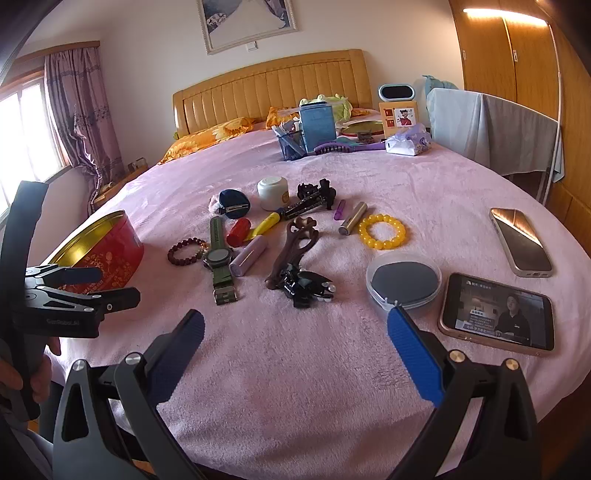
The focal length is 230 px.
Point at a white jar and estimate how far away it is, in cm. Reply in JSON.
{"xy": [273, 192], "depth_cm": 41.5}
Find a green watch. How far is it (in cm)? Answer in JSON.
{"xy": [218, 257], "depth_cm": 30.7}
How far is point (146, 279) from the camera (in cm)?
28.8
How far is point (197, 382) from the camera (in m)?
0.151
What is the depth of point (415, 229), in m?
0.287
